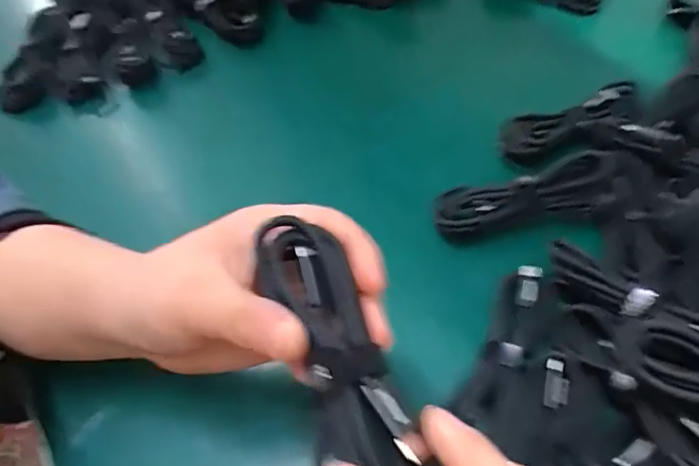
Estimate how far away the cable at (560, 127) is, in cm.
35.8
